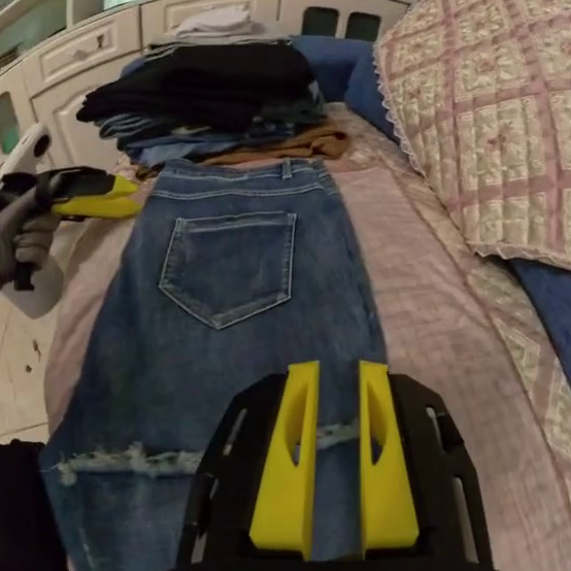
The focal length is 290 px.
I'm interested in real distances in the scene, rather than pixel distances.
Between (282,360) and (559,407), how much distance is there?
0.451 meters

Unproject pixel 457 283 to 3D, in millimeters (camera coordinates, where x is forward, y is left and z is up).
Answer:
(454, -295, 16)

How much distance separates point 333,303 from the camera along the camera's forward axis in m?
0.402

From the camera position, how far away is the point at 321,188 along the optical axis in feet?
1.889

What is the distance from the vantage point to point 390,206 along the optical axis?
1.940ft

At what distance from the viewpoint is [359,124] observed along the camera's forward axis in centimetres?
92.2

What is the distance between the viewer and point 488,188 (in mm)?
460

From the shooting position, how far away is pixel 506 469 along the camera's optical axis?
0.803ft

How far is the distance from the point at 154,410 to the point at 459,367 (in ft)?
1.347

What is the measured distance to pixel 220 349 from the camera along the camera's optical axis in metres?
0.362

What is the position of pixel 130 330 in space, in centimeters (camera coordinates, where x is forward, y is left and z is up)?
(38.6, 22.0, -5.0)

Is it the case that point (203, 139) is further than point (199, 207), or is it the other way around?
point (203, 139)

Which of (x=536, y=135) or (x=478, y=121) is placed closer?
(x=536, y=135)

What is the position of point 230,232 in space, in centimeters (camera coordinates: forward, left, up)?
(49.7, 9.3, 9.0)

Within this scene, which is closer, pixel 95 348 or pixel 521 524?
pixel 521 524

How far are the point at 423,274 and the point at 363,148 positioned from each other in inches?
19.10

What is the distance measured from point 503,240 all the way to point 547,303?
138mm

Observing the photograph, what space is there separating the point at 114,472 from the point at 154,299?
236mm

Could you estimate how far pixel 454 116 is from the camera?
531mm

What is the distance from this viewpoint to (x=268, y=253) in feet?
1.526

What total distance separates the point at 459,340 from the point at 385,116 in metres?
0.703

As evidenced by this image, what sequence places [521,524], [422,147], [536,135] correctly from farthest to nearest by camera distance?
1. [422,147]
2. [536,135]
3. [521,524]

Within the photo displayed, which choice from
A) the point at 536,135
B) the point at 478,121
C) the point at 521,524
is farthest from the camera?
the point at 478,121
